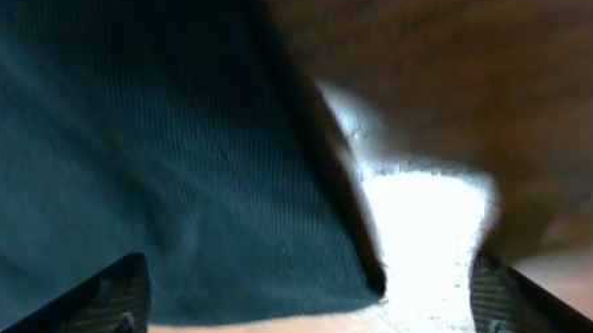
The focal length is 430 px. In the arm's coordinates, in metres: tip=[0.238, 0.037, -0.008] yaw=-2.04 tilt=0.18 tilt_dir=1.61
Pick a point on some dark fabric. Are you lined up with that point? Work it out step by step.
Dark fabric: at (97, 142)
Where the gripper would land: (313, 271)
Gap right in the picture ≈ -0.048 m
Gap up in the picture ≈ 0.028 m
Picture right, in the arm's axes = (cos(yaw), sin(yaw)) = (cos(-2.04), sin(-2.04)) = (-0.452, -0.892)
Picture up, in the arm's axes = (-sin(yaw), cos(yaw)) = (0.892, -0.452)
Move = gap right * picture right + gap up * picture up = -0.048 * (-0.452, -0.892) + 0.028 * (0.892, -0.452) = (0.047, 0.030) m
New position = tip + move = (0.238, 0.037) + (0.047, 0.030) = (0.285, 0.067) m
Length of the move = sqrt(0.047^2 + 0.030^2) = 0.056 m
Lined up (within 0.02 m)? 0.056 >= 0.02, so no
